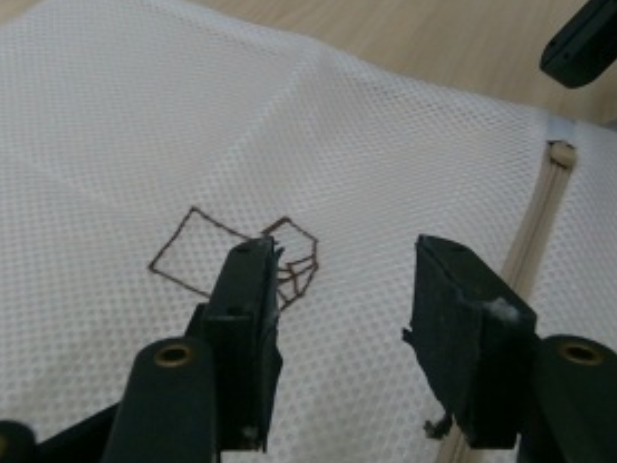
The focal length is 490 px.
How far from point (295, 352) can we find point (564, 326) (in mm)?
98

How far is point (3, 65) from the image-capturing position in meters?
0.275

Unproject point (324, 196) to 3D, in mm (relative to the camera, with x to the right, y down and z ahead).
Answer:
(7, -16, 222)

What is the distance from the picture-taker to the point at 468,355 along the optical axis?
0.241 ft

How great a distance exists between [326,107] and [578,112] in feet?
0.473

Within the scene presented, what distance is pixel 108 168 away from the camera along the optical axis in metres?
0.230

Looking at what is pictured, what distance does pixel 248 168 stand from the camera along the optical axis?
227 mm

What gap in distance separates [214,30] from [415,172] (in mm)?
168

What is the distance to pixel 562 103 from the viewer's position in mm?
279

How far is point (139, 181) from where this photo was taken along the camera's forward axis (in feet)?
0.737

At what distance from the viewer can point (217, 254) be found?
200 millimetres

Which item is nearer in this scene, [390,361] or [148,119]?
[390,361]

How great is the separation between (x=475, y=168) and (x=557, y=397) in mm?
185

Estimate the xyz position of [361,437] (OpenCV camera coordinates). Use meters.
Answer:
(0.018, 0.068, 0.158)

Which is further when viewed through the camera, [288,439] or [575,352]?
[288,439]

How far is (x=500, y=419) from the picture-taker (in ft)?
0.239

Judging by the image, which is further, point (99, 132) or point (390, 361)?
point (99, 132)

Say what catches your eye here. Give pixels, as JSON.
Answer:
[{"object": "small brown line drawing", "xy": [226, 245]}]
